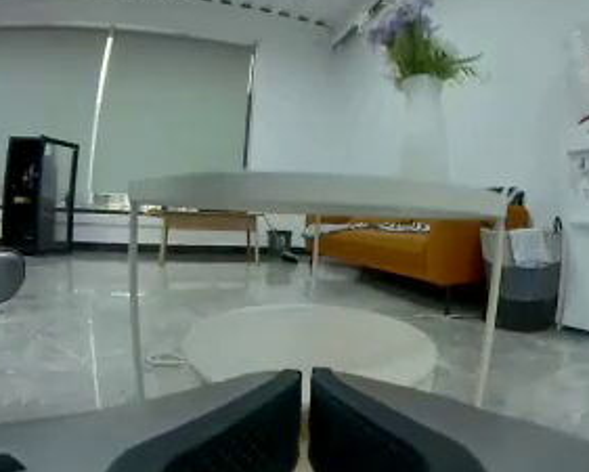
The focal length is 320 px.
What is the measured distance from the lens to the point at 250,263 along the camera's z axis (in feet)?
9.63

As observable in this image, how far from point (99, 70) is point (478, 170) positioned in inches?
152.64

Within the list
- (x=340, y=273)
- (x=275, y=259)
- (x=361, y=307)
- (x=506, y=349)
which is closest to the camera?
(x=506, y=349)

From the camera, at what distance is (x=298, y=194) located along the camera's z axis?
25.5cm

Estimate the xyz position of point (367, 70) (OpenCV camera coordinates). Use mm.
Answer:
(771, -1761, 3075)

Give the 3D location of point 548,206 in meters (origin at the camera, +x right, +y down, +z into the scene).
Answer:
(1.351, -0.142, 1.410)

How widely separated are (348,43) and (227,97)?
1.61 meters

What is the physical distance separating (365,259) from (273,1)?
311.2 cm

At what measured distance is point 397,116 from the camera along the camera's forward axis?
2.65 metres

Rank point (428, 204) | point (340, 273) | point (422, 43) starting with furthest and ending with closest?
point (340, 273)
point (422, 43)
point (428, 204)

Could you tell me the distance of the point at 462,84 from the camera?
193.5 centimetres

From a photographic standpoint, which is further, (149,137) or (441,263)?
(149,137)

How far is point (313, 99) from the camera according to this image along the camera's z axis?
12.076 feet

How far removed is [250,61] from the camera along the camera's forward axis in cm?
355.4

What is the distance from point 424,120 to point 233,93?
137.84 inches

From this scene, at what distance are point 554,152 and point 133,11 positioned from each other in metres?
4.13

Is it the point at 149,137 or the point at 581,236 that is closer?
the point at 581,236

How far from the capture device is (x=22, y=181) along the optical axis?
7.753ft

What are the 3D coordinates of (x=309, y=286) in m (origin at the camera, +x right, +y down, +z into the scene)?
(0.093, 0.327, 2.049)

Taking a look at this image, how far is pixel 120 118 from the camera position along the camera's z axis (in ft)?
10.42

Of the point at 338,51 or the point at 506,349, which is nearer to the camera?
the point at 506,349

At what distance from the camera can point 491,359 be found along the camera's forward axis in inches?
34.44

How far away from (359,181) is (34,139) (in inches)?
128.00
